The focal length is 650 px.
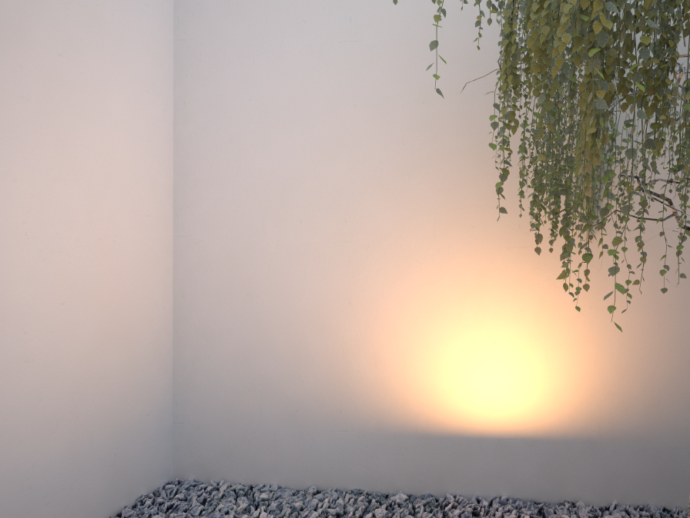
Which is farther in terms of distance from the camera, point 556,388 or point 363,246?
point 363,246

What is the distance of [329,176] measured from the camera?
307 cm

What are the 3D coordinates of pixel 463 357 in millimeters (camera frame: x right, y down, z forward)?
(531, 441, 2877)

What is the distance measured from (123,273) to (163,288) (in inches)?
11.1

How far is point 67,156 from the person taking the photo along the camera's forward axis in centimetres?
271

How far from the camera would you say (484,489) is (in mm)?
2854

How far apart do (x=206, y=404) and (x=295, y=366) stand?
0.47 m

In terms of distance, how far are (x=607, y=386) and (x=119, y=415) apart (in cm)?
207

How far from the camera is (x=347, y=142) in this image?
304cm

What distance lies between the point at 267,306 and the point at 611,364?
1.60 m

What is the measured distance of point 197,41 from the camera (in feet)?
10.7

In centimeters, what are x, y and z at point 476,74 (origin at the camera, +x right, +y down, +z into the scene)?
(55, -81, 285)

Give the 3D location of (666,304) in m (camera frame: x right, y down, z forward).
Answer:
(1.38, 0.19, 2.58)

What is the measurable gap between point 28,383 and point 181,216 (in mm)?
1027

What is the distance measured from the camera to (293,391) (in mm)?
3140

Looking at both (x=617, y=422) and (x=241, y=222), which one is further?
(x=241, y=222)

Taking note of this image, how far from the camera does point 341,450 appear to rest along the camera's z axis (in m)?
3.07

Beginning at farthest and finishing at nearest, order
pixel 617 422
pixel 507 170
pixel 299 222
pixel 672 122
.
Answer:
pixel 299 222, pixel 617 422, pixel 507 170, pixel 672 122

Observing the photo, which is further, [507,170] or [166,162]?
[166,162]

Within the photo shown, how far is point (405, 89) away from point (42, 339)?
1678 mm

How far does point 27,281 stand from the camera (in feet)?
8.35

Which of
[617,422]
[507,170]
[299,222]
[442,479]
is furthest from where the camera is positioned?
[299,222]

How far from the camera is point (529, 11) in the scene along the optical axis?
74.3 inches
